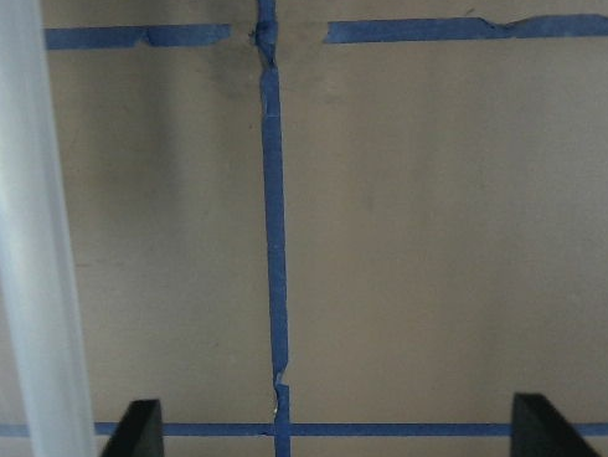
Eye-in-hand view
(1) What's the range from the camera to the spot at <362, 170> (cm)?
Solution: around 29.7 centimetres
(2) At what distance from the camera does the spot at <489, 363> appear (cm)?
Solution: around 34.4 centimetres
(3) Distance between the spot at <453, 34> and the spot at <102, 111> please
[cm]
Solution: around 17.7 centimetres
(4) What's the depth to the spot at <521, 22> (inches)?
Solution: around 10.5 inches
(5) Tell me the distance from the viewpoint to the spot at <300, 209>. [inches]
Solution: around 12.1 inches
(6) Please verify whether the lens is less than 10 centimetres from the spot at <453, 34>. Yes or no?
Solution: no
